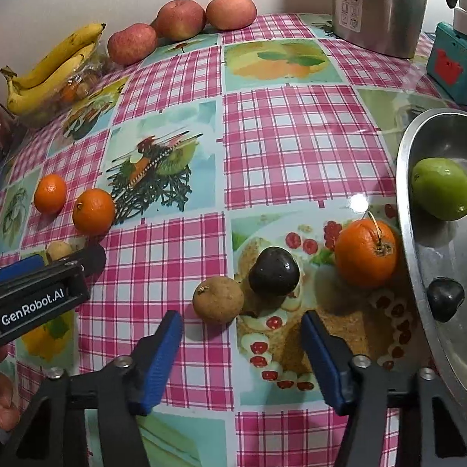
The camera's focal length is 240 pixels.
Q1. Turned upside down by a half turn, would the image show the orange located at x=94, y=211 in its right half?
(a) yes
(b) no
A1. a

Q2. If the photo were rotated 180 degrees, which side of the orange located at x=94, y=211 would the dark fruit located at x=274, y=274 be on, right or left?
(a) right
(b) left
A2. b

